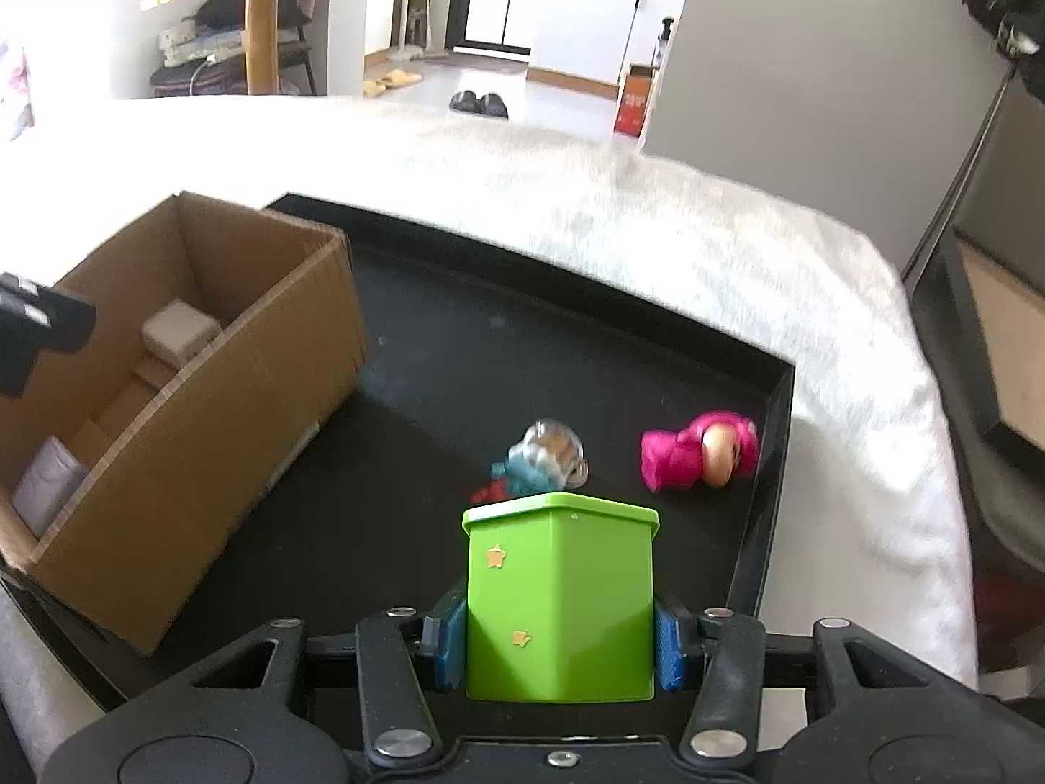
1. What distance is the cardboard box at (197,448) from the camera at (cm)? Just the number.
16.0
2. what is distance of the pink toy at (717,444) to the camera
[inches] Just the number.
9.9
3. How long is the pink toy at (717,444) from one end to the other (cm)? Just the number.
5.8
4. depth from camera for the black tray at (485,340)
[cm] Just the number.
30.8
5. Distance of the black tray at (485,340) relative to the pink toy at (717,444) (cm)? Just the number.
14.6
